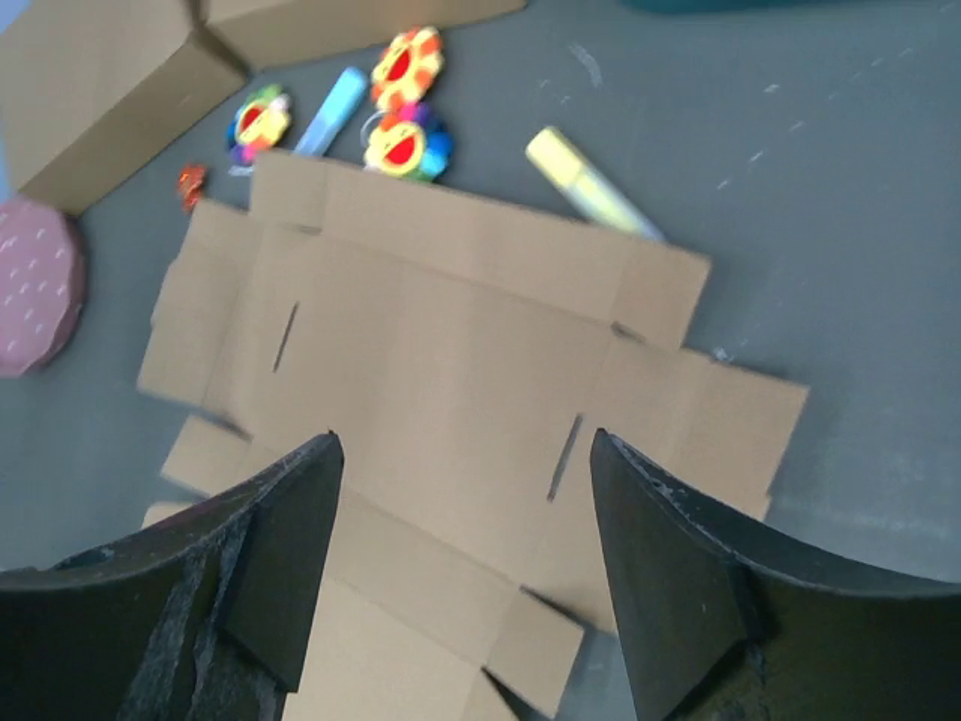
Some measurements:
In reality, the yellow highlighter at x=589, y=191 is 0.026 meters wide.
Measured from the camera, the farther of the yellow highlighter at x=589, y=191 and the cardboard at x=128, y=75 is the cardboard.
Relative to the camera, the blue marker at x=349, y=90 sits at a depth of 0.465 meters.
